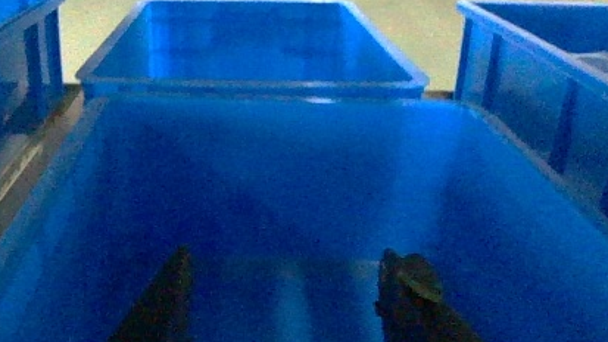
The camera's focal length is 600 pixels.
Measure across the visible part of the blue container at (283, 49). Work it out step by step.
True size ≈ 31.5 cm
Edge pixels: (99, 49), (398, 49)
Size in the image = 398 - 99 = 299 px
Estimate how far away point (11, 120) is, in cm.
71.9
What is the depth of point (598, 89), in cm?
54.7
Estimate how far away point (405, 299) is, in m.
0.086
